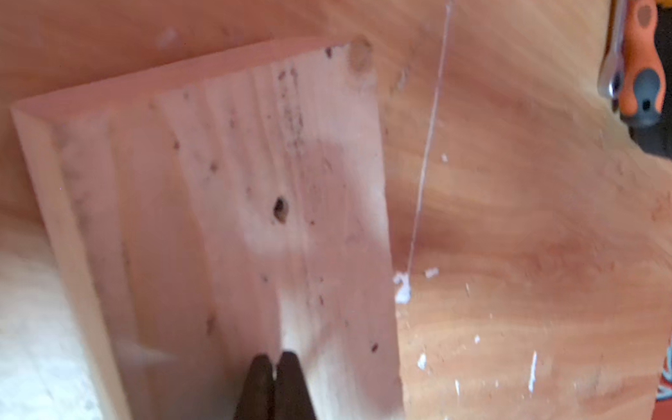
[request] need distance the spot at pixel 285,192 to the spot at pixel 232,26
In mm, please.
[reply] Around 62 millimetres
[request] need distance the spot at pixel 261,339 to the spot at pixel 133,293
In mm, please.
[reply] Around 30 millimetres
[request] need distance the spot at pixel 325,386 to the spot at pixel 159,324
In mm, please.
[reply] Around 49 millimetres
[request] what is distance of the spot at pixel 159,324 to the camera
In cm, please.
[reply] Around 7.1 centimetres
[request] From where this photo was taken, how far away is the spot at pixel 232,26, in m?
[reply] Around 0.120 metres
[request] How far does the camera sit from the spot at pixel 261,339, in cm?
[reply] Around 8.9 centimetres
